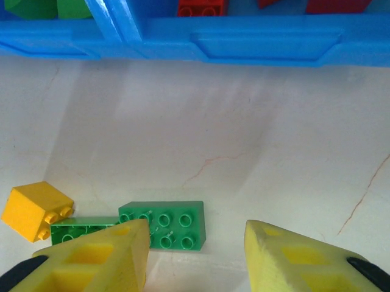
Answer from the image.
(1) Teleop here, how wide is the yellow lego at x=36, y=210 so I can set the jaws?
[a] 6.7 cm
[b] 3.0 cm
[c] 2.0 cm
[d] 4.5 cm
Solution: d
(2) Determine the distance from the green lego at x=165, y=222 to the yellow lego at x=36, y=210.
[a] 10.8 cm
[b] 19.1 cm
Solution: a
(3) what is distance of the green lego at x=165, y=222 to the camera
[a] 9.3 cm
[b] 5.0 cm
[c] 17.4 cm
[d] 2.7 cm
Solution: c
